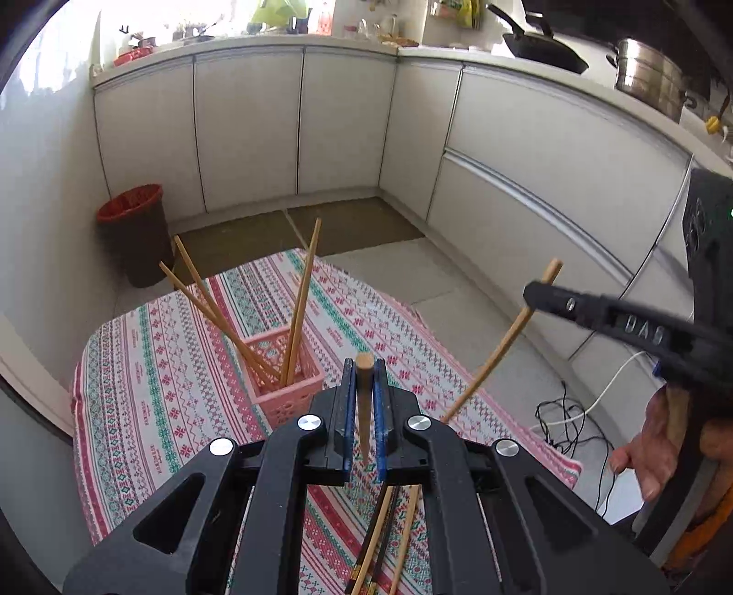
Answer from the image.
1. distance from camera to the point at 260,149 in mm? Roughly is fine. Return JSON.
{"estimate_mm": 939}
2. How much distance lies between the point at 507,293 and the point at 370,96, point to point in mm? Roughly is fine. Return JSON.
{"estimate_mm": 949}
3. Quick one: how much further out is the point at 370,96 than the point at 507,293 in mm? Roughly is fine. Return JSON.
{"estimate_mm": 140}
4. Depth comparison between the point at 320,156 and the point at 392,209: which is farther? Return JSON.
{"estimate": "point at 392,209"}
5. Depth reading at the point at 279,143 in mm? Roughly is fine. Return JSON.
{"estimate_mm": 958}
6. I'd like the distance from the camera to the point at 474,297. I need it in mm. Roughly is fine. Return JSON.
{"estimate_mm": 944}
